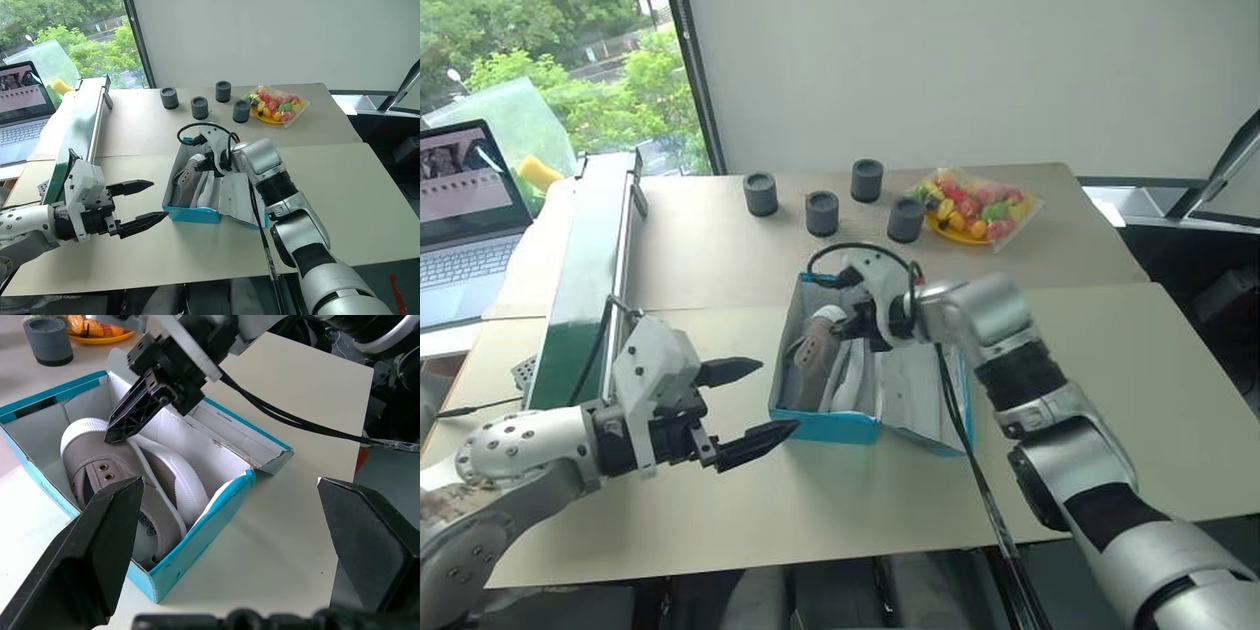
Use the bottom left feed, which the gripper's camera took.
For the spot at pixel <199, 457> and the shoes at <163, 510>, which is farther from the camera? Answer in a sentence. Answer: Between the spot at pixel <199, 457> and the shoes at <163, 510>, the more distant from the lens is the spot at pixel <199, 457>.
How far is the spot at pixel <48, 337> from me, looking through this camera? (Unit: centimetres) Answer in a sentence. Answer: As far as I can tell, the spot at pixel <48, 337> is 37.1 centimeters from the camera.
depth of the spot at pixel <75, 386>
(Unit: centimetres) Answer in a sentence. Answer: From the viewpoint of this photo, the spot at pixel <75, 386> is 27.0 centimeters away.
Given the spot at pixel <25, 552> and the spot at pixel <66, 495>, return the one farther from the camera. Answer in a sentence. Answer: Checking the spot at pixel <25, 552> against the spot at pixel <66, 495>, the farther from the camera turns out to be the spot at pixel <66, 495>.
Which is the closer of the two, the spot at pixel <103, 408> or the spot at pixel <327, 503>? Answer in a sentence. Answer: Between the spot at pixel <103, 408> and the spot at pixel <327, 503>, the one closer to the camera is the spot at pixel <327, 503>.
